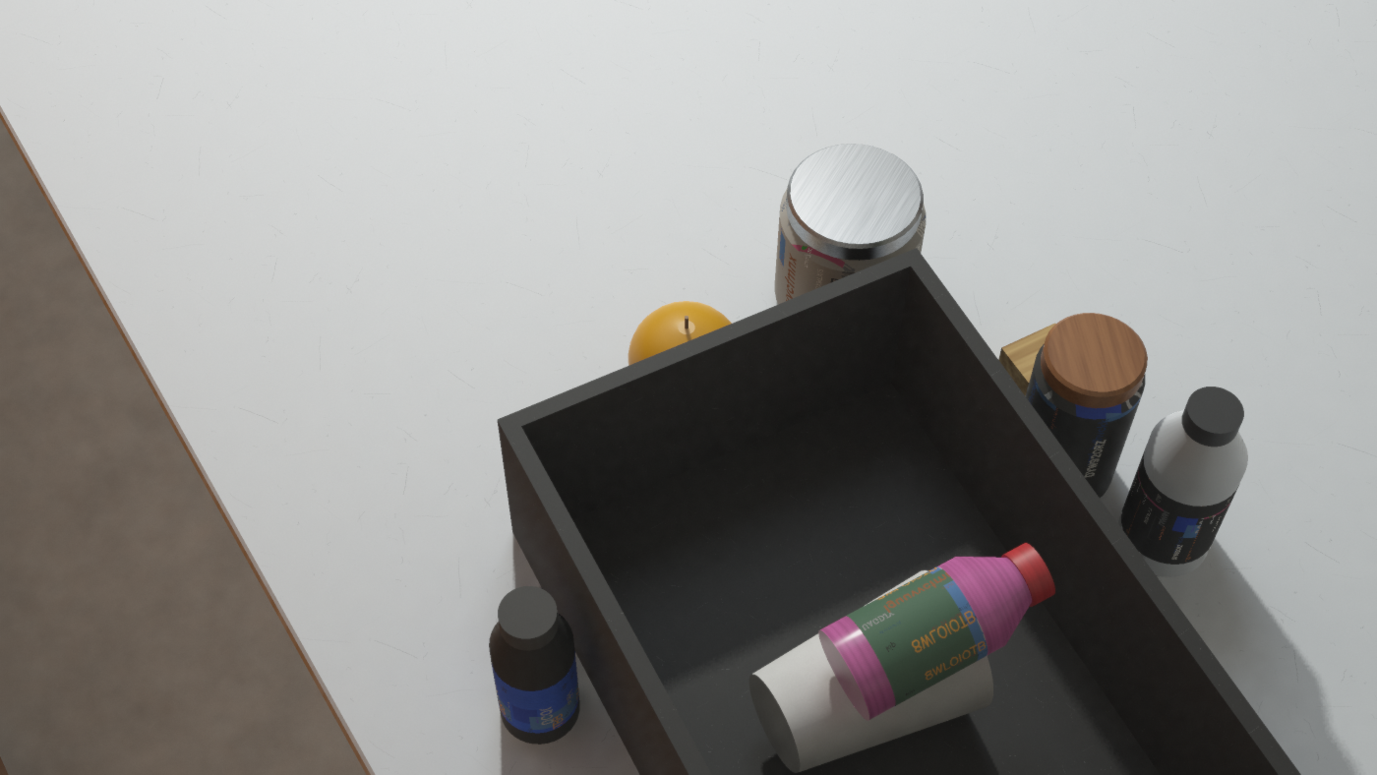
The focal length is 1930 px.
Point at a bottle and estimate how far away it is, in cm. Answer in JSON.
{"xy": [932, 626], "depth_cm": 95.3}
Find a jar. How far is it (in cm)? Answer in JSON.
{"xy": [1090, 390], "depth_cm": 104.0}
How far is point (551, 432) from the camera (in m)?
1.05
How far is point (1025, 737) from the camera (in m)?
1.05
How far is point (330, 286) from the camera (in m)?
1.23
